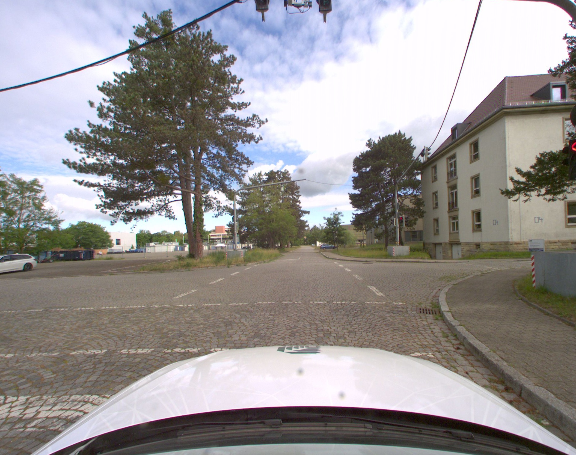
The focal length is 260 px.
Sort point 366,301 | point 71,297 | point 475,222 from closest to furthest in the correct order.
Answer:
point 366,301 < point 71,297 < point 475,222

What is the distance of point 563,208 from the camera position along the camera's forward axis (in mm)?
21491

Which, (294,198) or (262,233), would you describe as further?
(294,198)

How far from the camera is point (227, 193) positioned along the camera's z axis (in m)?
26.9

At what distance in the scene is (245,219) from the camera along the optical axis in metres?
53.2

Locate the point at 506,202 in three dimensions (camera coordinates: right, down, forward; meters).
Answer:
(18.61, -2.07, 22.15)

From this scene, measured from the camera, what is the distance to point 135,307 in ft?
22.5

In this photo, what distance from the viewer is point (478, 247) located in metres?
26.1

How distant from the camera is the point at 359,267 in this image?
1477cm

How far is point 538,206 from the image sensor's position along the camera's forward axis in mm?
21634

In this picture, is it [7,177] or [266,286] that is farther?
[7,177]

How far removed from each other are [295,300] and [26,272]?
2464 centimetres

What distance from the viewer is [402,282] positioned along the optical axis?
9253 mm

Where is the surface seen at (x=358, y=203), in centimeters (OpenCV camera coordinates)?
(1000, -327, 3745)

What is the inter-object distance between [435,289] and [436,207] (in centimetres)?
3073

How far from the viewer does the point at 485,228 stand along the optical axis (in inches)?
979

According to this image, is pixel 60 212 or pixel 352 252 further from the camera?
pixel 60 212

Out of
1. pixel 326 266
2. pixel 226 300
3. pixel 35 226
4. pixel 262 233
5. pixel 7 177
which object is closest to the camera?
pixel 226 300

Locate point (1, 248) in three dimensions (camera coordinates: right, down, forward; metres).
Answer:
(-30.35, 2.29, 28.85)

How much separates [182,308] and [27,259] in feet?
78.0

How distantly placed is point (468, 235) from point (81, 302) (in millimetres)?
32175

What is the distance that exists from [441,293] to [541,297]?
2.00 metres

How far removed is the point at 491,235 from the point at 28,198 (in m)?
47.7
